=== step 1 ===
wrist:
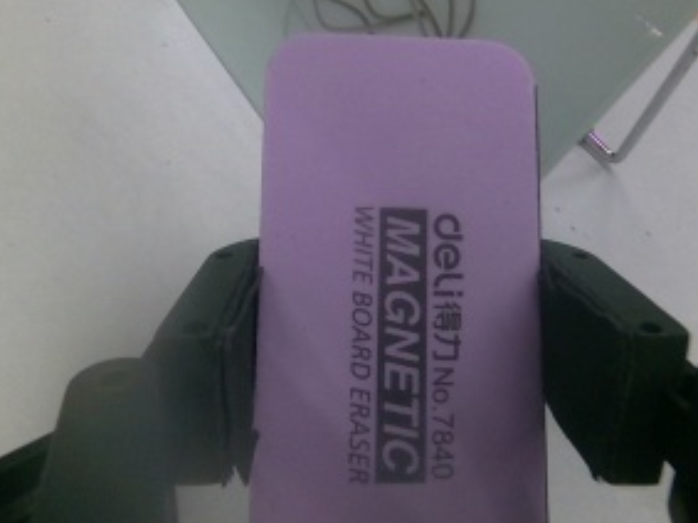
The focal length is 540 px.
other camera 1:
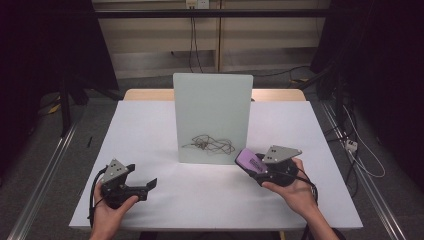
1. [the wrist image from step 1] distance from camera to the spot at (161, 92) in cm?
23.1 cm
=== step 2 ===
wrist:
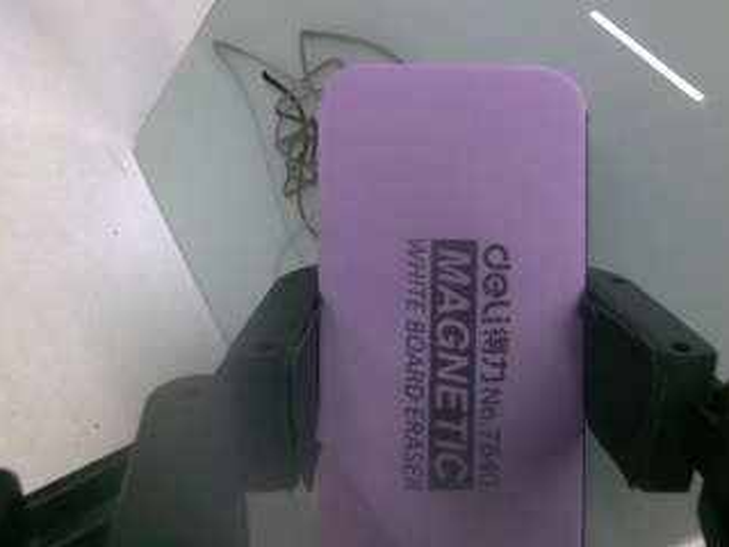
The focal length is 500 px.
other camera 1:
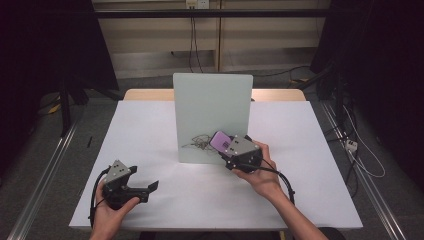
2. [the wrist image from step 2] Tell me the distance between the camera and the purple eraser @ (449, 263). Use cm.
7.8 cm
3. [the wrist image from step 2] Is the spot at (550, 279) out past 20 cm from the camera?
no
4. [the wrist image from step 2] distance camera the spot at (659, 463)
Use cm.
6.5 cm
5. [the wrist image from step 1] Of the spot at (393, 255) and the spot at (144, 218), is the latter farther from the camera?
yes
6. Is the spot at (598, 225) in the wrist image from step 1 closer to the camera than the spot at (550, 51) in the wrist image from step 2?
no
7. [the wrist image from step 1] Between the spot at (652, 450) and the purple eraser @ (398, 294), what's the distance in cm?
3.8 cm
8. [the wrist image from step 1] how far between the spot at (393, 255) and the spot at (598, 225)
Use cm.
18.1 cm
